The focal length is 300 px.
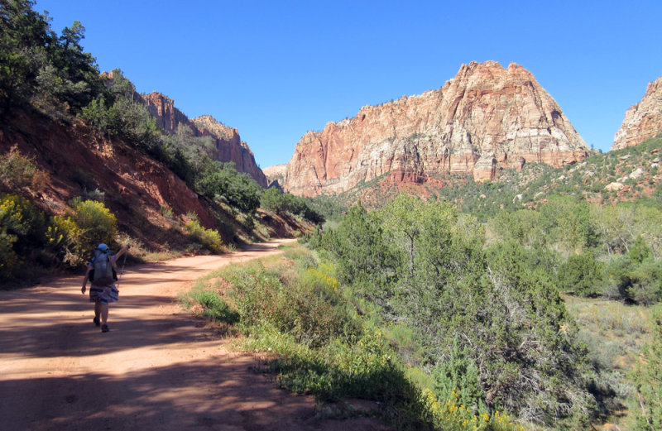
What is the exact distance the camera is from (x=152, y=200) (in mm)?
16781

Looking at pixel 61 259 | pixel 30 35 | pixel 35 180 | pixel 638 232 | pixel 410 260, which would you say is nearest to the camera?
pixel 61 259

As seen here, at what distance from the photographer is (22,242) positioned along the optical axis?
26.6ft

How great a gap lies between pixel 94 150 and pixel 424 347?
18.1 meters

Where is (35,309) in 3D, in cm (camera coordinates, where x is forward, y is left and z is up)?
(544, 530, -169)

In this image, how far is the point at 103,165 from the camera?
15.6m

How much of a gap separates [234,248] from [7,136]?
1176cm

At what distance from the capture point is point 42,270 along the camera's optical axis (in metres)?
7.82

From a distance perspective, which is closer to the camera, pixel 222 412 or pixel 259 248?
pixel 222 412

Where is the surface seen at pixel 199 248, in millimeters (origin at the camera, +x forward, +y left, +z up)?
(15812, 6891, -1728)

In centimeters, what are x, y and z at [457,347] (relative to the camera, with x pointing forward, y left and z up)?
(784, -327, -341)

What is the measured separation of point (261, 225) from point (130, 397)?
119ft

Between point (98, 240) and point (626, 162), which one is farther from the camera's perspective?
point (626, 162)

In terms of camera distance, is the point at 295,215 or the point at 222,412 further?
the point at 295,215

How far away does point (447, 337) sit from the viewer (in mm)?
8797

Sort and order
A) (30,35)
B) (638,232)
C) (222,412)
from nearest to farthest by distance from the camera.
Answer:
(222,412) < (30,35) < (638,232)

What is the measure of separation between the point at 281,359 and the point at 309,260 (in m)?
11.1

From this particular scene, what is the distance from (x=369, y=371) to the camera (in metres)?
4.74

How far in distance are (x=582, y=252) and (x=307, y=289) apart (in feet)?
128

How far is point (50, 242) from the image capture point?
8523 millimetres

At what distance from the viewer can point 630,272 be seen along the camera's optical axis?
23.0m

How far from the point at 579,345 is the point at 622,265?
2193 centimetres

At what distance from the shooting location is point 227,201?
123ft
